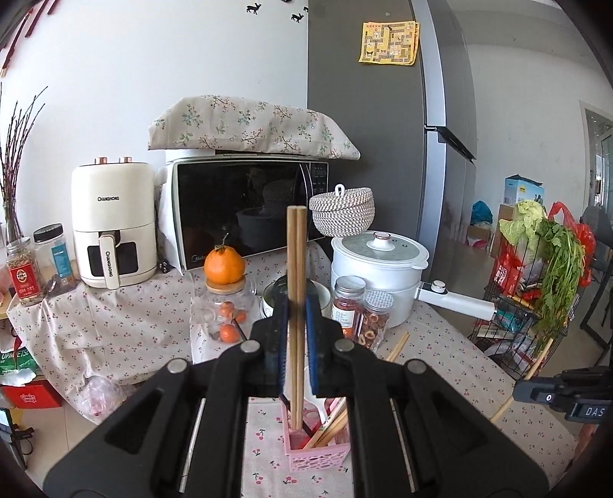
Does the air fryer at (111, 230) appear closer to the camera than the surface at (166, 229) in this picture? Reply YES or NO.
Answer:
YES
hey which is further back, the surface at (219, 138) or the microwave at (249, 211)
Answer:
Of the two, the surface at (219, 138) and the microwave at (249, 211), the farther is the microwave at (249, 211).
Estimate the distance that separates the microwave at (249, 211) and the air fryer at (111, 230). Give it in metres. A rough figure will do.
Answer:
The distance separating the microwave at (249, 211) and the air fryer at (111, 230) is roughly 0.34 m.
